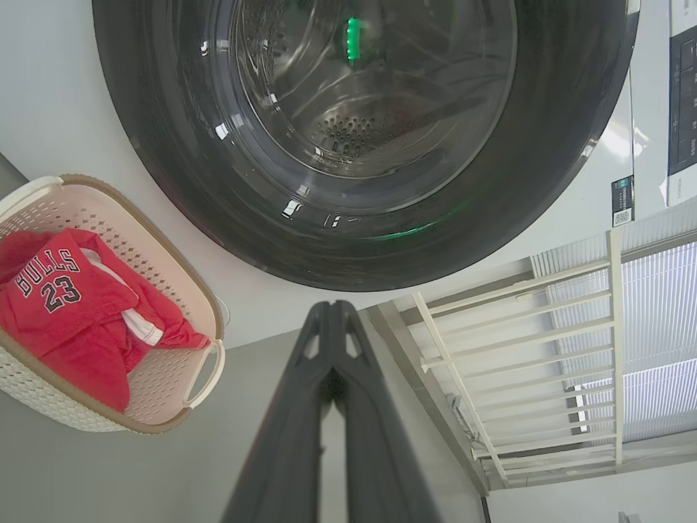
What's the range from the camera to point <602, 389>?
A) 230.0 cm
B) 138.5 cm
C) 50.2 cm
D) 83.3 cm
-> A) 230.0 cm
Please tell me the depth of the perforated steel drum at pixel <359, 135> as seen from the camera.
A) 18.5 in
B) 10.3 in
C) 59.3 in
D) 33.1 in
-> A) 18.5 in
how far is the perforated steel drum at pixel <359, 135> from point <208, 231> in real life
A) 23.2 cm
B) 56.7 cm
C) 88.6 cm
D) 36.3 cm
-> A) 23.2 cm
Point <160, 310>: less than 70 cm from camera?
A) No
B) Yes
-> B) Yes
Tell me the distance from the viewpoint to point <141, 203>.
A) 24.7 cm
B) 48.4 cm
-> B) 48.4 cm
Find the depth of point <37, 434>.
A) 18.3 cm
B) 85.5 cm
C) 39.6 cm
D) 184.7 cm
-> C) 39.6 cm
